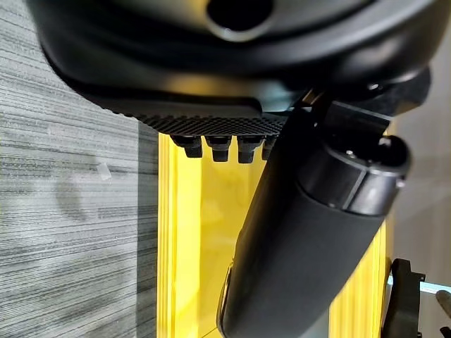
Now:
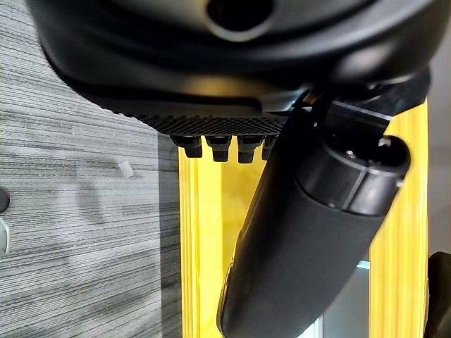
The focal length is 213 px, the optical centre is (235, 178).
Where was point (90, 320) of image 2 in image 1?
[61, 325]
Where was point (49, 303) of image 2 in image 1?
[17, 307]
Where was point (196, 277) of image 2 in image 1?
[172, 281]
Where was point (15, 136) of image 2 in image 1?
out of view
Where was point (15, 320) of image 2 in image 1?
out of view
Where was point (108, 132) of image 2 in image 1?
[86, 133]
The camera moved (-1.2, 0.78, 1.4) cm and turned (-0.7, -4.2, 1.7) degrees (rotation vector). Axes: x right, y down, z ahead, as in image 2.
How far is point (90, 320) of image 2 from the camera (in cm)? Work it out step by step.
In image 1: (61, 325)
Lens distortion: small
Without the rotation = (61, 325) rotated by (0.7, 4.2, -1.7) degrees = (91, 318)
Disparity in y = 318 - 320 = -2 px, too small to triangulate
Depth by eye ~ 51.6 cm
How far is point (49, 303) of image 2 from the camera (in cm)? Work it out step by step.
In image 1: (17, 307)
Lens distortion: too large to triangulate
Depth by eye ~ 45.9 cm
